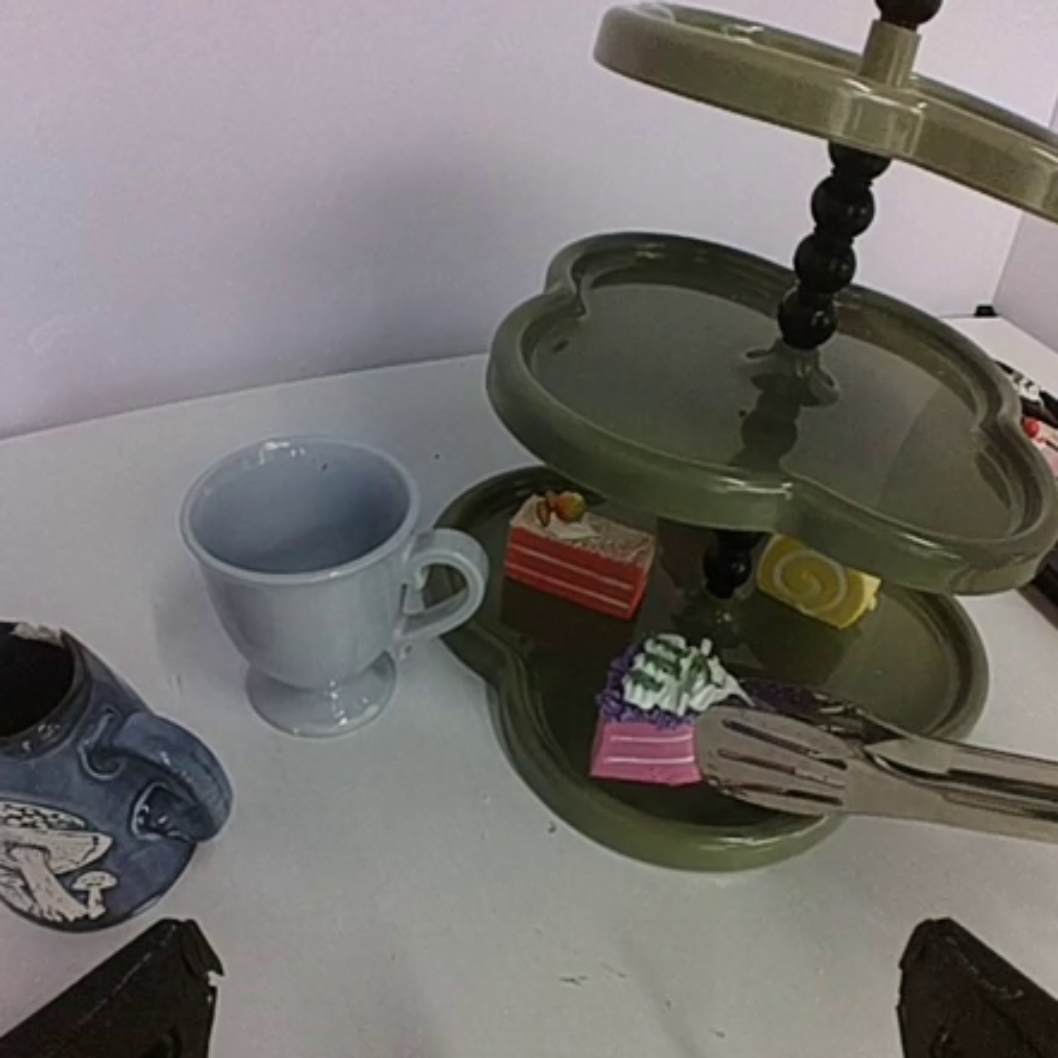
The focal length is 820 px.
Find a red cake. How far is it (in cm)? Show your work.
Position in the image: (580, 556)
Endpoints: (511, 525), (648, 577)
Span in pixels = √((648 - 511)² + (577 - 525)²) = 147 px
Real span ≈ 6.7 cm
Distance = focal length · real span / span in pixels = 820 · 6.7 / 147 = 37.4 cm
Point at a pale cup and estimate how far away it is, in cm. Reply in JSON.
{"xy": [324, 580], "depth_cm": 25.4}
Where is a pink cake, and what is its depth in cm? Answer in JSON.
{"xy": [657, 712], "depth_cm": 26.9}
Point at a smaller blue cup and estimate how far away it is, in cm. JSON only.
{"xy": [46, 769], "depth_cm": 20.6}
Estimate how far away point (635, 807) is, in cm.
29.3
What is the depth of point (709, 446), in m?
0.246
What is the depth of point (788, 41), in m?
0.276
